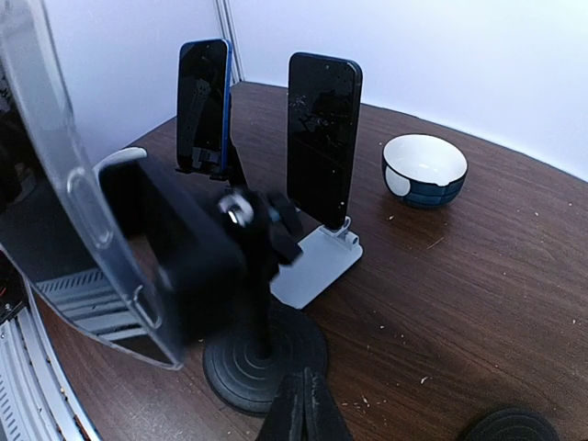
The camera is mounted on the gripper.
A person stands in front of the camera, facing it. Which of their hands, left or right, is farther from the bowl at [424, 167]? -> right
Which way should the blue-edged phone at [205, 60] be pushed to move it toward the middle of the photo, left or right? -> right
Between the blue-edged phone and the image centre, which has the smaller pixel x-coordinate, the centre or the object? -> the object
